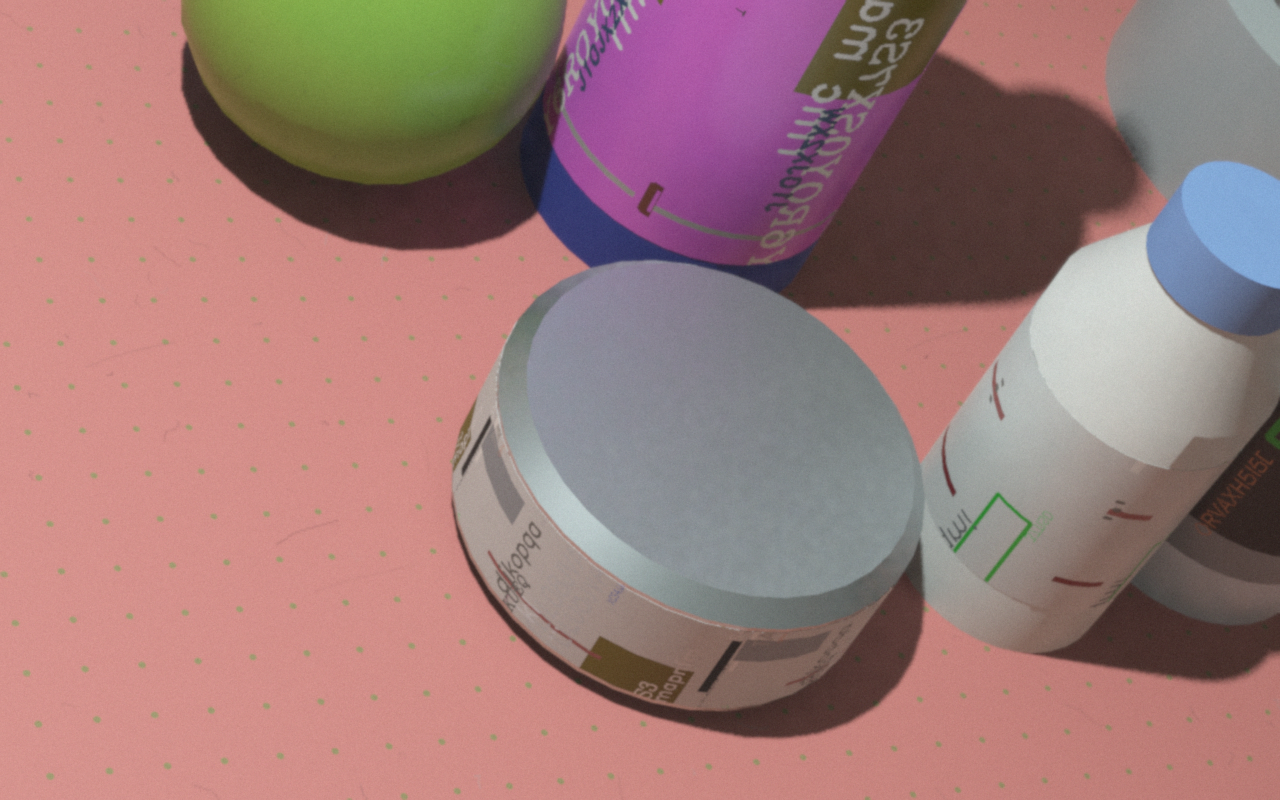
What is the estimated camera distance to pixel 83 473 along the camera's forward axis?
513 millimetres

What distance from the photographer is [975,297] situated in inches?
24.86

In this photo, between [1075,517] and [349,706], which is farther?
[1075,517]

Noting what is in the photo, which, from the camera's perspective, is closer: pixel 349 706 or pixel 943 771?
pixel 349 706

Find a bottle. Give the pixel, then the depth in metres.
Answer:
(1106,416), 0.521 metres

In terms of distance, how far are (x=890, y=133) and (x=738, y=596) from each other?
0.18 meters

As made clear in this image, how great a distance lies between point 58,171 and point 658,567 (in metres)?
0.15

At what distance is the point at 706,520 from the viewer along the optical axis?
20.18 inches

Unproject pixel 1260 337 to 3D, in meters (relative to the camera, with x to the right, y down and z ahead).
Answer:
(0.111, -0.011, 0.515)

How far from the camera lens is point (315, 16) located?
53.2cm

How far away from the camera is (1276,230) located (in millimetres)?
512

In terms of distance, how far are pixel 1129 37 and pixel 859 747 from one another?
0.750 feet

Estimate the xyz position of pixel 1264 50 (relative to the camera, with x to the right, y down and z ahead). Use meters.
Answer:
(0.140, -0.078, 0.645)

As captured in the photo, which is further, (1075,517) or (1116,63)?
(1116,63)

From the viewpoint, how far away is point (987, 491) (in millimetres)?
547

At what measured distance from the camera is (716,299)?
0.55m

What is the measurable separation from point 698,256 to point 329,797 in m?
0.15

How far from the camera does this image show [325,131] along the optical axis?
1.787 feet
